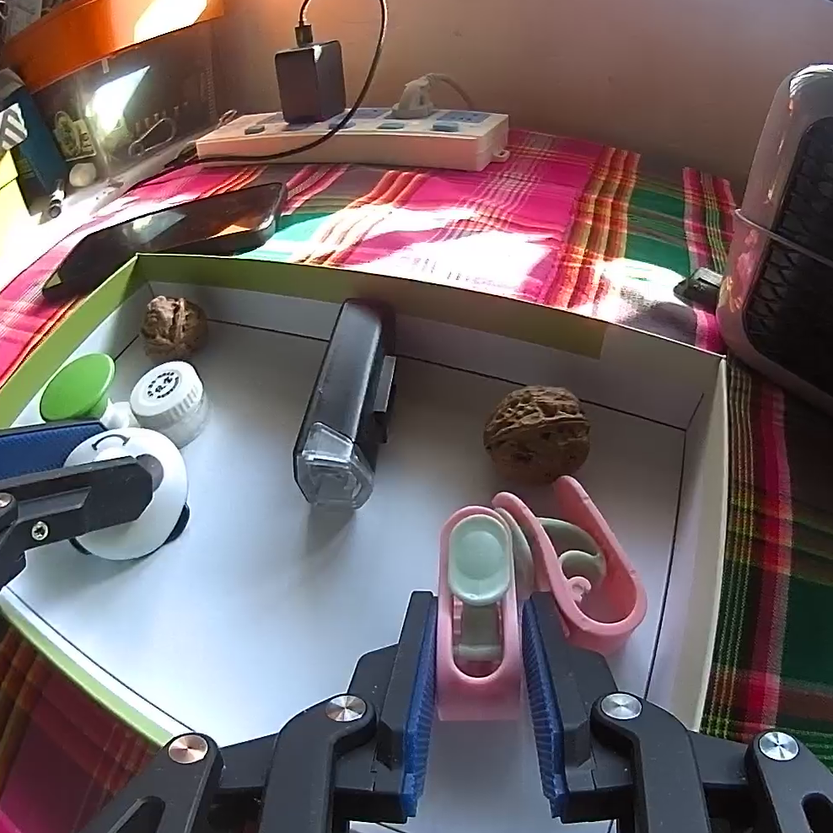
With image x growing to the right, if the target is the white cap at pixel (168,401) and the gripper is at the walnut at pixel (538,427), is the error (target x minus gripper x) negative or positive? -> Negative
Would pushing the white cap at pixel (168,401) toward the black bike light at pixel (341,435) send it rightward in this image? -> Yes
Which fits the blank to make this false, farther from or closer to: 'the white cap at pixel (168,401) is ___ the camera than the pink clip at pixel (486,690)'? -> Closer to
